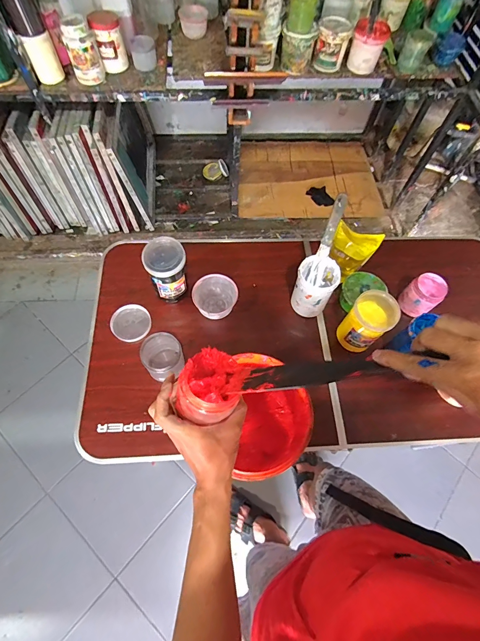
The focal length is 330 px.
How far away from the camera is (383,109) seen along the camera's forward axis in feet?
6.246

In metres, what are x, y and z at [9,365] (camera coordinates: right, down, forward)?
(-1.058, 0.207, 1.492)

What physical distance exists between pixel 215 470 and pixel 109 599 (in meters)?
1.160

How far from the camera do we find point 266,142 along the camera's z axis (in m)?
2.051

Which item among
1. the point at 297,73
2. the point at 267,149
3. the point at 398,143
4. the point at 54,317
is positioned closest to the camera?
the point at 297,73

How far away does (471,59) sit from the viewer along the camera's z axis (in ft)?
4.086

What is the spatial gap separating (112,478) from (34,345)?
739 millimetres

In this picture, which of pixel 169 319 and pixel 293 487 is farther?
pixel 293 487

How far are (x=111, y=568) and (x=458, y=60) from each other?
7.776ft

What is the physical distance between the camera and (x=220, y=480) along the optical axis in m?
0.420

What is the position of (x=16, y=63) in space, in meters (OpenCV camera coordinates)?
(-0.721, -0.831, 1.053)

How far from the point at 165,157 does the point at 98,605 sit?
212.0 cm

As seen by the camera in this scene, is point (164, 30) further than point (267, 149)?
No

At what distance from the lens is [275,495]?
129.5cm

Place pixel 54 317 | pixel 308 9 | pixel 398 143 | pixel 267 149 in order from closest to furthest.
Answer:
1. pixel 308 9
2. pixel 54 317
3. pixel 398 143
4. pixel 267 149

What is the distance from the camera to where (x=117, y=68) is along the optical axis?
1163 millimetres

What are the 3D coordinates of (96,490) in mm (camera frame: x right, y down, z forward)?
(-554, 658, 1260)

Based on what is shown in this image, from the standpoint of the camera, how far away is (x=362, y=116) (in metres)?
1.971

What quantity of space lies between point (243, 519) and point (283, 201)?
1539 millimetres

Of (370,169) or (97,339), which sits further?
(370,169)

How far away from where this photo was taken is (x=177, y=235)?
65.51 inches

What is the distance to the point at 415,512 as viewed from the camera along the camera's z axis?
4.312 feet

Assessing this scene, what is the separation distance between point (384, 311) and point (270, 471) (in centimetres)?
44.7
